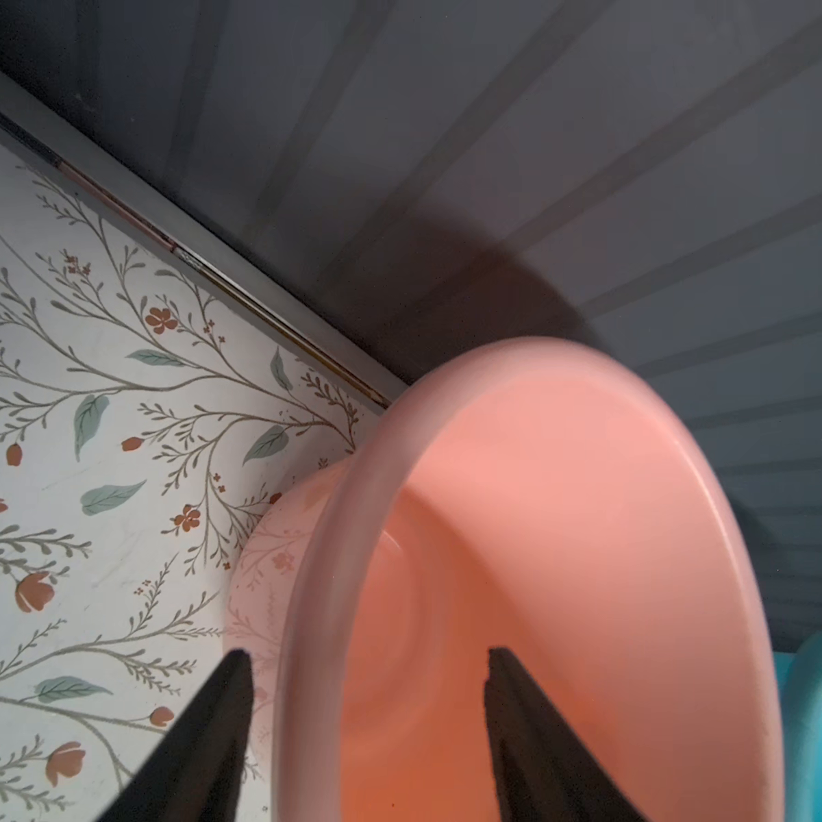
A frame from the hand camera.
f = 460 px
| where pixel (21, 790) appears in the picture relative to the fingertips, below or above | below |
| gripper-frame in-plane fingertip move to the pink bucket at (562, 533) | 0.093 m right / 0.060 m down |
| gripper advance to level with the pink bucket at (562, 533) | 0.109 m |
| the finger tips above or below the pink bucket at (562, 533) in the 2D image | below |
